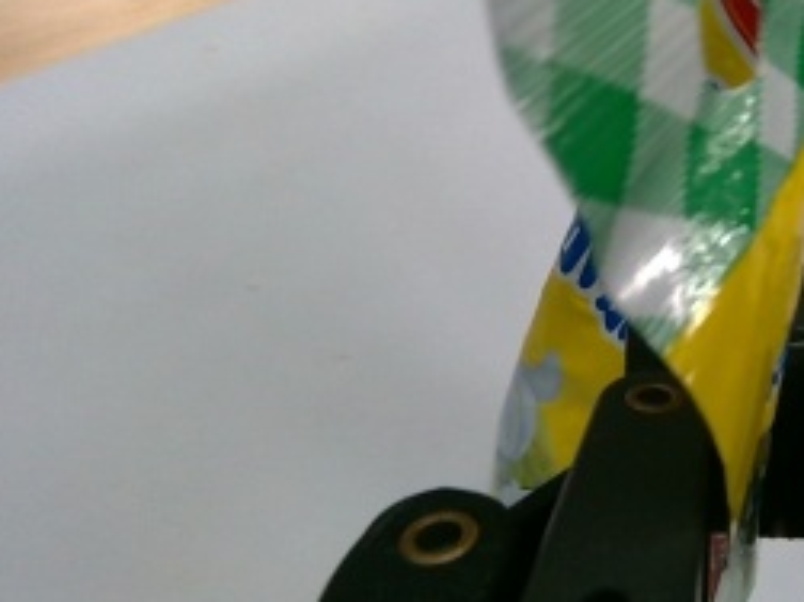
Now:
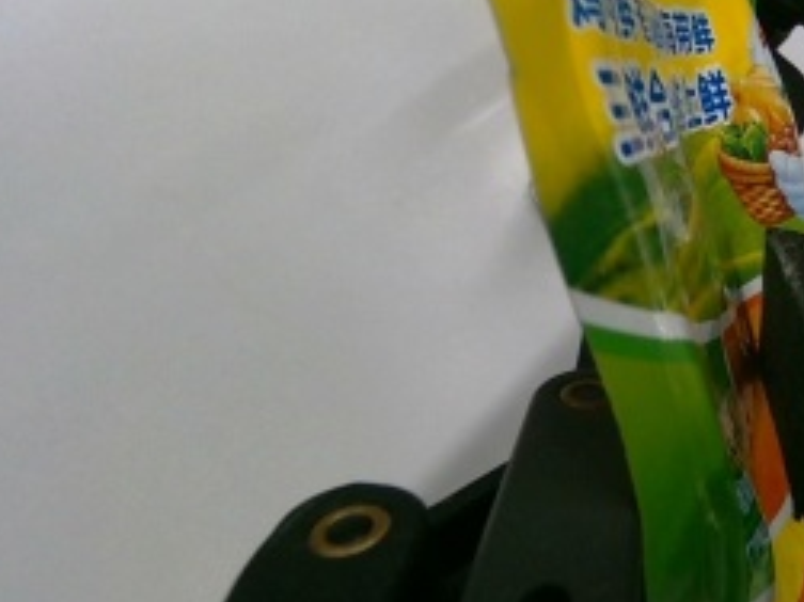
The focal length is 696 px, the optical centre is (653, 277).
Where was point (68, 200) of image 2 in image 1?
[528, 237]
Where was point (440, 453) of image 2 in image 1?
hidden
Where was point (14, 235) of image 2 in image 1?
[500, 260]
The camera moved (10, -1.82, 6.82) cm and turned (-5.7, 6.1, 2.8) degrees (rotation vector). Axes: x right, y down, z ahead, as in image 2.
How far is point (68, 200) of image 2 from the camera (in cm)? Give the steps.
Match in image 1: (528, 237)
Lens distortion: small
Corrected for the turn = (528, 237) rotated by (5.7, -6.1, -2.8) degrees = (444, 173)
Parallax in x = 444 − 68 = 376 px
Pixels from centre = 444 − 653 = -209 px
Depth = (focal length × move right − pixels from centre × move ahead) / parallax = (696 × 10 − (-209) × 6.82) / 376 = (6960 − (-1425.38)) / 376 = 8385.38 / 376 = 22.3 cm
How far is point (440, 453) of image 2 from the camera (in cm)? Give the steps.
Match in image 1: hidden, so can't triangulate
Estimated depth ≈ 23.4 cm
